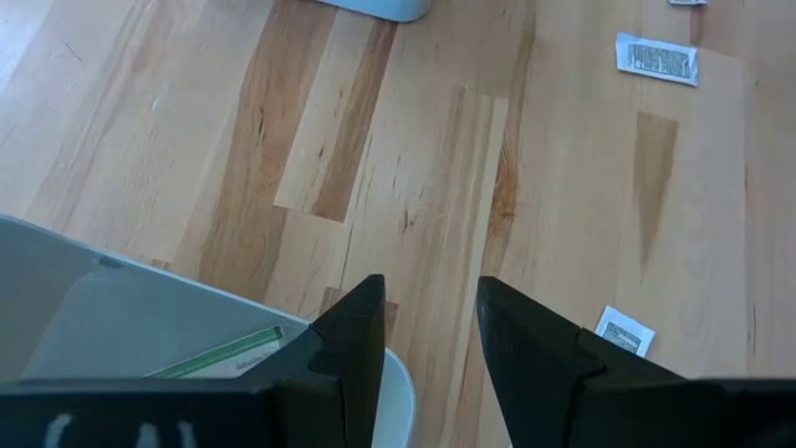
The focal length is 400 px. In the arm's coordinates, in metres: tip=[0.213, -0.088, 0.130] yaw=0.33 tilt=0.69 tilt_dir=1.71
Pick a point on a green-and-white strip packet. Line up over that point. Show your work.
Green-and-white strip packet: at (225, 361)
Spot straight below the gripper: (384, 334)
Error right in the picture ~ -0.086 m
Error up in the picture ~ -0.015 m
Picture right, in the arm's axes = (cos(yaw), sin(yaw)) = (cos(0.33), sin(0.33)) = (0.946, 0.324)
Picture up, in the arm's axes = (-sin(yaw), cos(yaw)) = (-0.324, 0.946)
Move = error right * picture right + error up * picture up = -0.086 * (0.946, 0.324) + (-0.015) * (-0.324, 0.946) = (-0.076, -0.042) m
Target = tip + move = (0.213, -0.088) + (-0.076, -0.042) = (0.137, -0.130) m
Length of the move = sqrt((-0.076)**2 + (-0.042)**2) = 0.087 m
Lined up before moving (within 0.02 m)? 0.087 >= 0.02, so no
